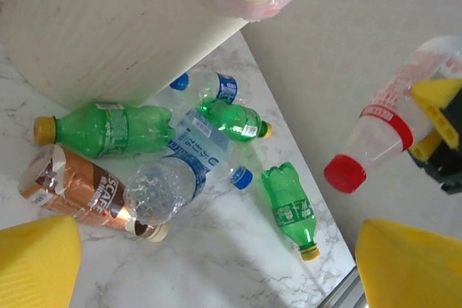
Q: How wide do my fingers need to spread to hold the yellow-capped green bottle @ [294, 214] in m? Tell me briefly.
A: 0.060 meters, roughly.
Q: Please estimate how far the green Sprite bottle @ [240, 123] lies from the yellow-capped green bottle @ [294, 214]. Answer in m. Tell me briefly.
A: Straight line: 0.172 meters.
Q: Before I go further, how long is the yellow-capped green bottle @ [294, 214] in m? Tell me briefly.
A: 0.160 meters.
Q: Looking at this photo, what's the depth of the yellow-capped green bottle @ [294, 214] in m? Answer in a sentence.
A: The depth is 0.563 meters.
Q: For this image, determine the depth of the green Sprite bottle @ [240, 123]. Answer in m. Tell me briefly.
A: 0.566 meters, roughly.
